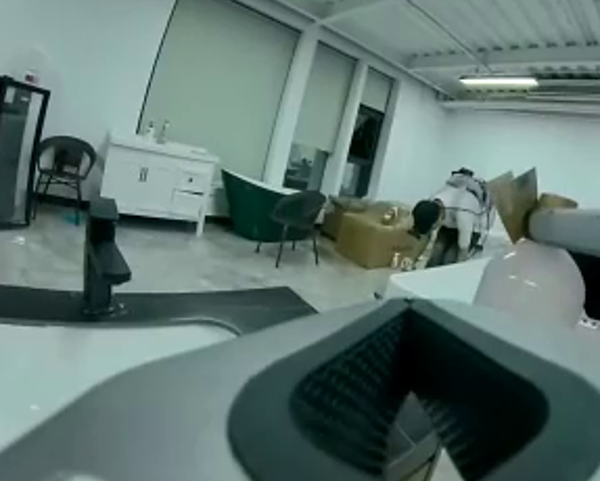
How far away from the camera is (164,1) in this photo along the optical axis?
2632 mm

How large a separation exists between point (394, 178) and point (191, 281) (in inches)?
127.16

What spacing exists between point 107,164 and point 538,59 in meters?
4.347

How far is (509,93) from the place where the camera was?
3430 millimetres

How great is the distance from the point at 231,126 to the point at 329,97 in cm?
140.4

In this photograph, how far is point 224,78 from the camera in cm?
330.2

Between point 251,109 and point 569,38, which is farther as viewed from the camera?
point 251,109

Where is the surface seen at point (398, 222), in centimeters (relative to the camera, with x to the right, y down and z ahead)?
(102.0, -16.0, 325.6)

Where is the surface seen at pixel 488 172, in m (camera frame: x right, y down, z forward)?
(2.788, -0.914, 4.088)

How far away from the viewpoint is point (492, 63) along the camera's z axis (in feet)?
9.180

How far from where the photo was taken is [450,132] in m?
4.520

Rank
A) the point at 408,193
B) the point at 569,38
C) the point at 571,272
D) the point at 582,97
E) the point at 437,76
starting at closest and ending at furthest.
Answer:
1. the point at 571,272
2. the point at 569,38
3. the point at 582,97
4. the point at 437,76
5. the point at 408,193

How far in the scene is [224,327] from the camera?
598mm

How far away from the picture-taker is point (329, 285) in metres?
2.713

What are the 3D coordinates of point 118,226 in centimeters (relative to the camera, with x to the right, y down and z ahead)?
(-162.0, -5.1, 286.1)

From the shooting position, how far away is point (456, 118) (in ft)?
14.445

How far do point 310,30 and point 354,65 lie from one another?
893 mm

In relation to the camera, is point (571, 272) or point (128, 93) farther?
point (128, 93)

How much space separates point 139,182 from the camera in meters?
2.767

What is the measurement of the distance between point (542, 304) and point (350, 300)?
2391 millimetres

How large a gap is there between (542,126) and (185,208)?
4.592m

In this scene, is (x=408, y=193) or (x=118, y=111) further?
(x=408, y=193)

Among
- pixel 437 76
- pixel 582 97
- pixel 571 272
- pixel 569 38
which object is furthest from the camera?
pixel 437 76
